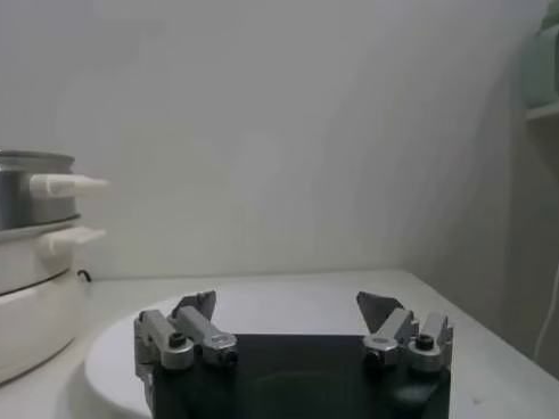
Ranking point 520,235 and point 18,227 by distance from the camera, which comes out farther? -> point 520,235
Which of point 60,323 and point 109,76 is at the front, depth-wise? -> point 60,323
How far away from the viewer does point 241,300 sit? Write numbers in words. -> twenty-two inches
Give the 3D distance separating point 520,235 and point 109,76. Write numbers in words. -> thirty-three inches
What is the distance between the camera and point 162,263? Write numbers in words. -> twenty-seven inches
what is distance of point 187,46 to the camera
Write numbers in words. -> twenty-six inches
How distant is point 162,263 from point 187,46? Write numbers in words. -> fifteen inches
